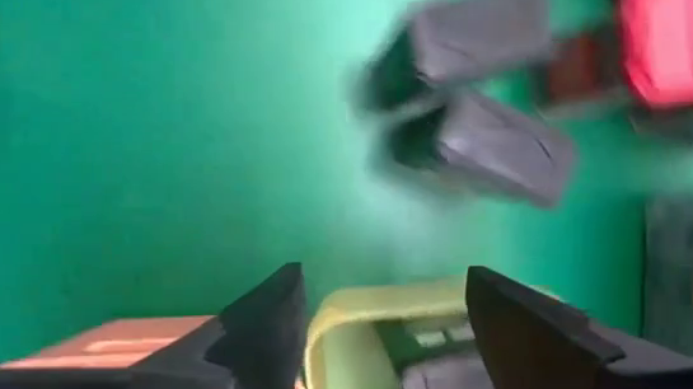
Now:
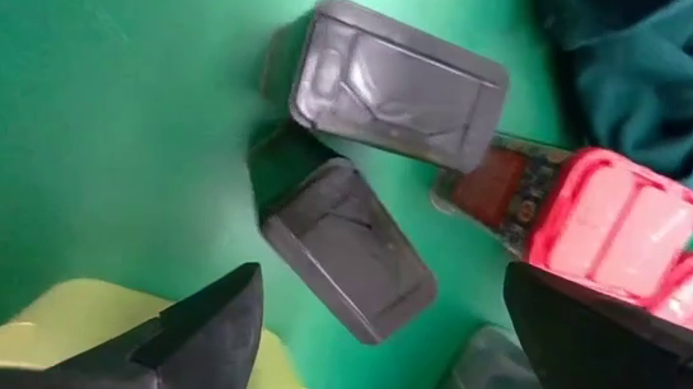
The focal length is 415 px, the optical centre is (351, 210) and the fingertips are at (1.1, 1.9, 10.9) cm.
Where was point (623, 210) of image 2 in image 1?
[689, 12]
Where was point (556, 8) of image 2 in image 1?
out of view
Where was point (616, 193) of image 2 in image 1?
[673, 5]
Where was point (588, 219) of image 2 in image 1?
[662, 32]
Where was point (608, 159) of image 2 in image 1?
out of view
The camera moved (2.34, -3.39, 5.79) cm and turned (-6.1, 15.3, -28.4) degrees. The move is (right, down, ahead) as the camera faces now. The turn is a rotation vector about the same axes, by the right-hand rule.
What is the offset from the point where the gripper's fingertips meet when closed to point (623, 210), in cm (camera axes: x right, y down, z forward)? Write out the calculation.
Match in image 1: (689, 12)
Lens distortion: small
With the camera's turn undone = (689, 12) rotated by (6.1, -15.3, 28.4) degrees = (597, 135)
Parallax in y = 135 - 210 = -75 px
Pixels from centre = 135 - 210 = -75 px
Depth = (focal length × move down - pixels from centre × move ahead) / parallax = (415 × (-3.39) - (-75) × 5.79) / (-75) = (-1406.85 - (-434.25)) / (-75) = -972.6 / (-75) = 13.0 cm
Right of the camera = (x - centre x) × depth / focal length = (623 - 351) × 13.0 / 415 = 8.5 cm
Down from the camera = (y - centre y) × depth / focal length = (210 - 210) × 13.0 / 415 = 0.0 cm
Offset = (right, down, depth) - fingertips = (8.5, 0.0, 13.0) - (1.1, 1.9, 10.9) = (7.4, -1.9, 2.1) cm
If I closed now, would that point be between the fingertips? no
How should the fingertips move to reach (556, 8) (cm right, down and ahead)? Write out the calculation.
Match in image 1: out of view, so can't triangulate
Depth by eye ≈ 17.4 cm
Right of the camera ≈ 8.7 cm
Down from the camera ≈ -8.6 cm
Offset = (right, down, depth) - fingertips = (8.7, -8.6, 17.4) - (1.1, 1.9, 10.9) = (7.6, -10.5, 6.5) cm
If I closed now, would that point be between the fingertips? no
